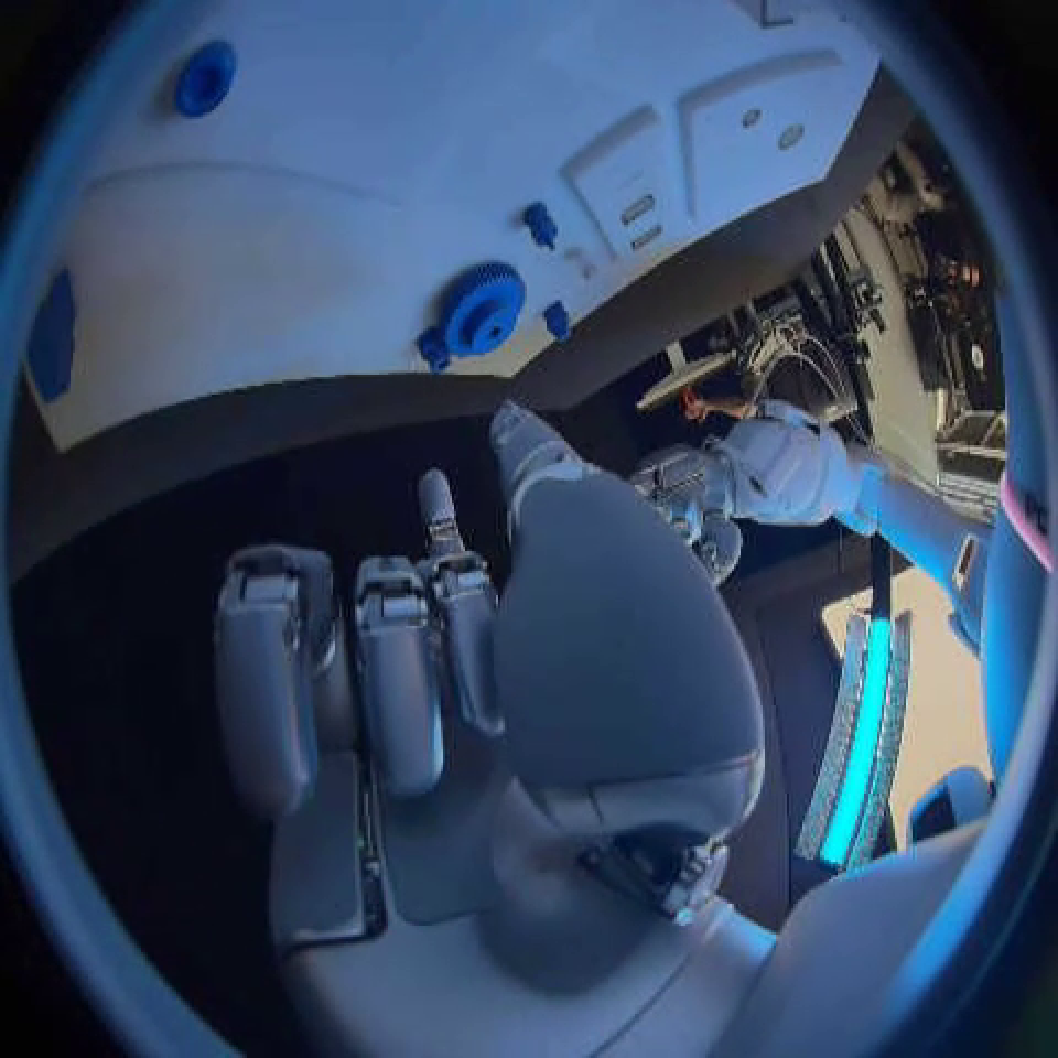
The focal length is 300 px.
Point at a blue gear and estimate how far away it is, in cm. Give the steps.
Position in the image: (483, 307)
Edge pixels: (483, 265), (483, 353)
Apparent span = 353 - 265 = 88 px
Actual span ~ 4.9 cm
Distance = focal length * actual span / apparent span = 300 * 4.9 / 88 = 16.7 cm
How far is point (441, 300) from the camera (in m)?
0.163
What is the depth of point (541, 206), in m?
0.120
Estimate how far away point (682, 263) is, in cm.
23.0
